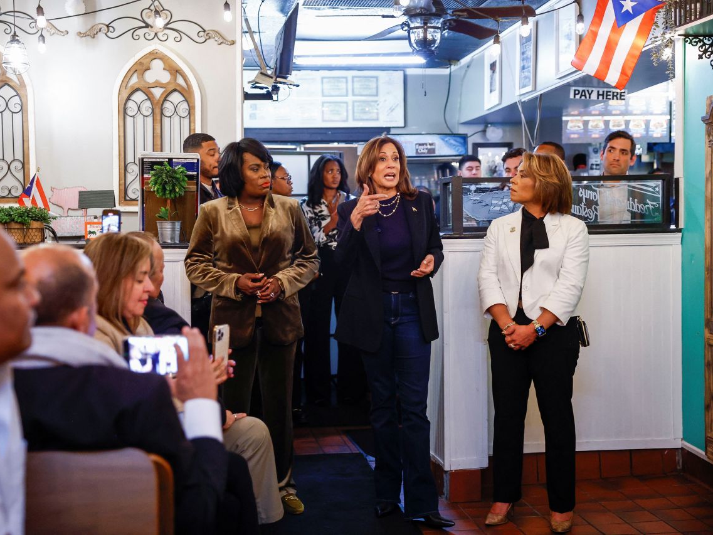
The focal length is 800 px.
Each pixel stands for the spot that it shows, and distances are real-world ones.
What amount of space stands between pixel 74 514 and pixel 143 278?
0.89m

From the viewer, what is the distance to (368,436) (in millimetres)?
4956

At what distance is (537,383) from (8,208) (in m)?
2.58

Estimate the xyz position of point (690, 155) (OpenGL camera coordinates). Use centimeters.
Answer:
(169, 57, -408)

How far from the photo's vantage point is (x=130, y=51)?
6.37 metres

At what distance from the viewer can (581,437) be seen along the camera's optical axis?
409 centimetres

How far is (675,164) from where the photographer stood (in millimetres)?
4124

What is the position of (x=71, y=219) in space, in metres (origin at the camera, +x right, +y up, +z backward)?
(-1.65, 0.28, -4.57)

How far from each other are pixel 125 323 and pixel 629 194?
113 inches

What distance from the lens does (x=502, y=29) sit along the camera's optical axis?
8.55 m

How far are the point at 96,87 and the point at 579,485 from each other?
15.4ft

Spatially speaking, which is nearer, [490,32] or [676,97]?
[676,97]

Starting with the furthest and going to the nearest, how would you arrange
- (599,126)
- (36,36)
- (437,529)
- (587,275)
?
(599,126), (36,36), (587,275), (437,529)

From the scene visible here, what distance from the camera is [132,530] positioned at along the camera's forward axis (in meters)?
1.47

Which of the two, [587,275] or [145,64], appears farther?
[145,64]

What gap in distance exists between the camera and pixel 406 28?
20.6 feet

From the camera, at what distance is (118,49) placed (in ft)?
20.9

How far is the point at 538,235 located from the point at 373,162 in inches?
30.7

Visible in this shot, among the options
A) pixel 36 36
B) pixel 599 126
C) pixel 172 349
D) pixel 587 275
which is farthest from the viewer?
pixel 599 126

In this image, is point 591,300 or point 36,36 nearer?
point 591,300

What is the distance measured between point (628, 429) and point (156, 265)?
267cm

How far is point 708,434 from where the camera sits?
3.90 meters

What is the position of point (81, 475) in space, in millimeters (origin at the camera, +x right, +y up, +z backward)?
(-504, -381, -1448)
